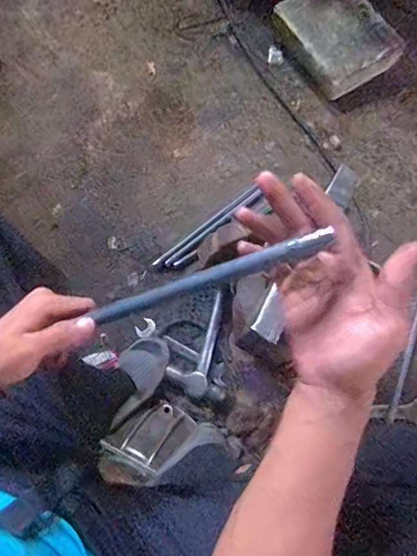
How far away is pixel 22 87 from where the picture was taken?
1114 millimetres

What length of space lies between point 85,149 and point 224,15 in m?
0.545

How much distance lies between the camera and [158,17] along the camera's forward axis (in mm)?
1172

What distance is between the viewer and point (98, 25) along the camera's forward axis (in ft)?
3.833

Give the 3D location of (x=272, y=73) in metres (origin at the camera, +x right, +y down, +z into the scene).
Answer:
(0.170, -0.541, 1.102)

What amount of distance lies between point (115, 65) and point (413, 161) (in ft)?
2.706

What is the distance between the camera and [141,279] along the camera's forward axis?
97.0cm

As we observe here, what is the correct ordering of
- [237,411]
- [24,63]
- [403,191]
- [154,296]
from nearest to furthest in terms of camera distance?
[154,296]
[237,411]
[403,191]
[24,63]

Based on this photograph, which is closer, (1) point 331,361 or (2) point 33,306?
(1) point 331,361

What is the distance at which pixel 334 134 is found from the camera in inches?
41.69

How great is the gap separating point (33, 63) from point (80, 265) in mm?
603

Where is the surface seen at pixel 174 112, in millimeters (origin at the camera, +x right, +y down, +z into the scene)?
(-90, -432, 1090)

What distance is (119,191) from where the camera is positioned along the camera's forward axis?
103.5cm

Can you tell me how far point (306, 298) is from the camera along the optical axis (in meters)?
0.333

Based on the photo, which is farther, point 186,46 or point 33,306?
point 186,46

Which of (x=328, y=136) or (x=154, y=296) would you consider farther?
(x=328, y=136)

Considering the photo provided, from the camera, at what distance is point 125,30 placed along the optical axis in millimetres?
1166

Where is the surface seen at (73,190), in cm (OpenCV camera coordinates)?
(-33.6, -21.9, 103.6)

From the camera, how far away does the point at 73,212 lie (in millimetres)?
1017

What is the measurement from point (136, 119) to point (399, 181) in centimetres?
68.5

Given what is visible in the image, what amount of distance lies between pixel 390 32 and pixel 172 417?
103.3 centimetres

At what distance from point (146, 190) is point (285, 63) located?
0.504m

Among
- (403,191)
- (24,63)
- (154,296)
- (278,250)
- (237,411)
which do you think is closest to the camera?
(278,250)
